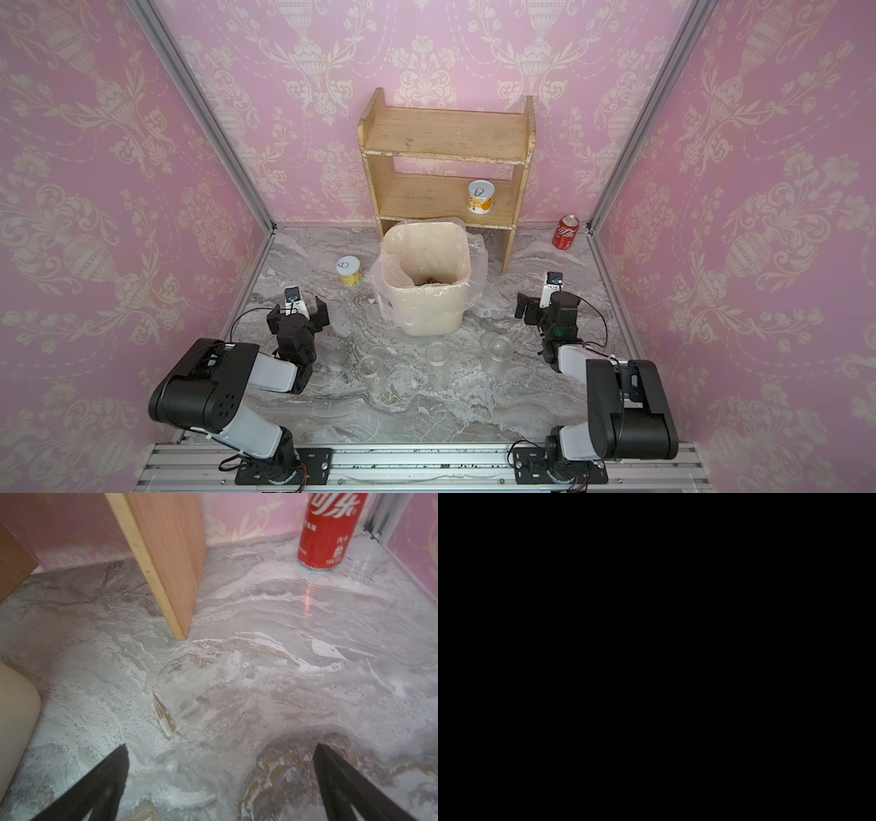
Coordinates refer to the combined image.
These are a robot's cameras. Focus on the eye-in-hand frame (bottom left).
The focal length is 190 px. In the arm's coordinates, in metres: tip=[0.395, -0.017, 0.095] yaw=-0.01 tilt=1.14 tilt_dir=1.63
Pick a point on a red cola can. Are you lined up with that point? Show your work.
Red cola can: pixel (330, 526)
Going straight down, the gripper lands at: (233, 778)
Gap right in the image ≈ 0.137 m
Gap up in the image ≈ 0.243 m
Image right, in the arm's axes = (cos(yaw), sin(yaw)) = (cos(-0.01), sin(-0.01)) = (1.000, -0.010)
Image up, in the arm's axes = (-sin(yaw), cos(yaw)) = (0.010, 1.000)
Move = gap right · image right + gap up · image up = 0.137 · (1.000, -0.010) + 0.243 · (0.010, 1.000) = (0.139, 0.242) m
New position = tip + move = (0.395, -0.017) + (0.139, 0.242) = (0.534, 0.225) m
Distance to move = √(0.139² + 0.242²) = 0.279 m
Lined up (within 0.02 m)? 0.279 ≥ 0.02, so no
